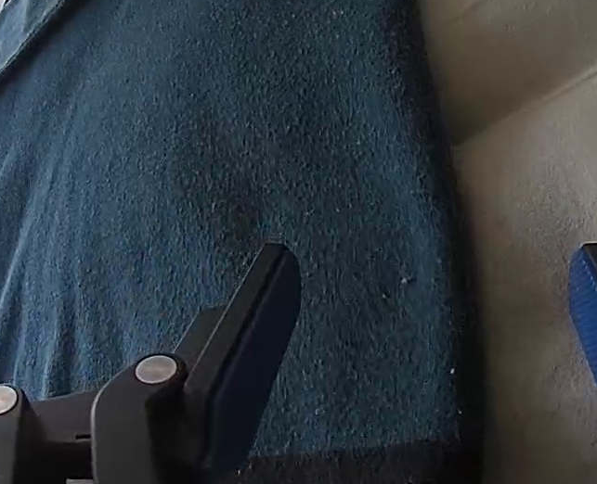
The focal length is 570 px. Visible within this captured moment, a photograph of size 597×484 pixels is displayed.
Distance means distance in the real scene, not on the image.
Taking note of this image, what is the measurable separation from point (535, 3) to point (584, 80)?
0.04 meters

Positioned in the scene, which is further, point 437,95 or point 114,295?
point 114,295

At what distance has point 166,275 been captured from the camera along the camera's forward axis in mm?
261

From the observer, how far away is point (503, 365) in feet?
0.51

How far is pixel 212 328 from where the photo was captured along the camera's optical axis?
3.92 inches

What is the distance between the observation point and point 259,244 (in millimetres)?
220

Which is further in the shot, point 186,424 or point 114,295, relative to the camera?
point 114,295

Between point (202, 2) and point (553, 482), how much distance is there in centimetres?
27.6

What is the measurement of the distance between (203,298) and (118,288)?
0.254 feet

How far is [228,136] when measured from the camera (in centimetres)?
24.7

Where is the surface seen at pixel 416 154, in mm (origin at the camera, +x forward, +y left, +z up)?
(179, -37, 28)

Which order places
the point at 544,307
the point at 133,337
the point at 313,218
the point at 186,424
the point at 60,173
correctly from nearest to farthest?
the point at 186,424
the point at 544,307
the point at 313,218
the point at 133,337
the point at 60,173

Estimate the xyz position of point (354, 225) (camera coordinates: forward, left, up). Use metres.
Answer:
(0.194, -0.019, 0.006)

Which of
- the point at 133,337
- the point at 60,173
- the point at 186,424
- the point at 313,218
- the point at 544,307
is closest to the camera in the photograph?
the point at 186,424

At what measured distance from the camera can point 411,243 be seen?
0.18 m

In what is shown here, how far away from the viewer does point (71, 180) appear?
0.36 meters

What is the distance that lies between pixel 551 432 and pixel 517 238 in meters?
0.06

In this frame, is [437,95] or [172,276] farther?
[172,276]

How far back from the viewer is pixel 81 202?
34.0 cm

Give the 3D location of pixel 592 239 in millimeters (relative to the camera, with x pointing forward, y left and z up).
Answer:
(143, -79, -2)

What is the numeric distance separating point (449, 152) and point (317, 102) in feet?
0.20

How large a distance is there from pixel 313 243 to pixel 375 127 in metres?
0.05

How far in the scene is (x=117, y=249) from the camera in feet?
0.98
